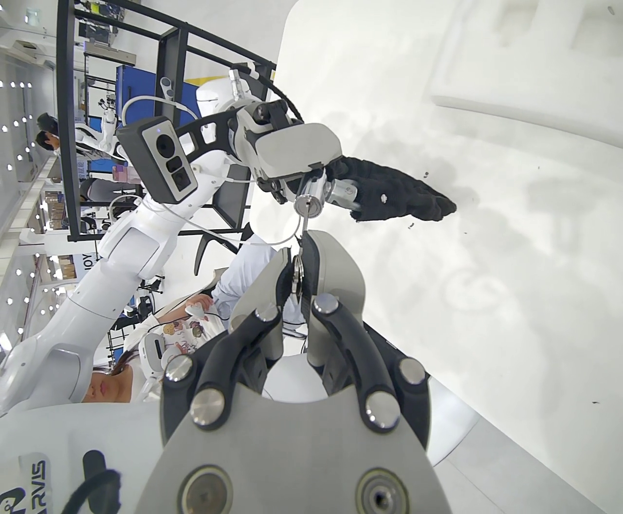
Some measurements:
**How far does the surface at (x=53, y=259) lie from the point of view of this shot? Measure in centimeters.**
435.0 cm

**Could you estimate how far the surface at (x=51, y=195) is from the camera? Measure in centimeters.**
408.1 cm

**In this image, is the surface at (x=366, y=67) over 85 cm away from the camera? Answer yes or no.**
no

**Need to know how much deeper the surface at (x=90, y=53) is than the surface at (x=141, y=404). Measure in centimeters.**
342.0 cm

